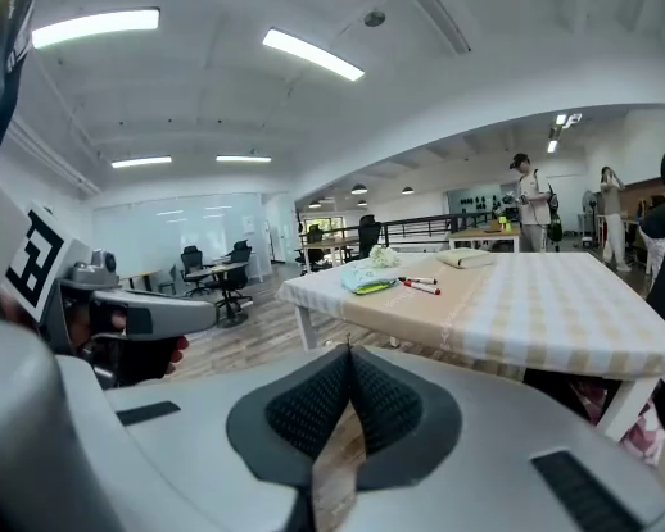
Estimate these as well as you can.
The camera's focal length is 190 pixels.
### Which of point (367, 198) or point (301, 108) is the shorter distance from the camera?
point (301, 108)

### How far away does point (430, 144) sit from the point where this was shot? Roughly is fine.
around 2.7 m

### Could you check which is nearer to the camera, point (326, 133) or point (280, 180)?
point (326, 133)

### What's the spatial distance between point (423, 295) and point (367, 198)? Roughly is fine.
around 6.2 m

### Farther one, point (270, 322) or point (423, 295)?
point (270, 322)

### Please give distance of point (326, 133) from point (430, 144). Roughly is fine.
around 2.9 m

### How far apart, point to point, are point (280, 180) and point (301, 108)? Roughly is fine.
around 2.5 m

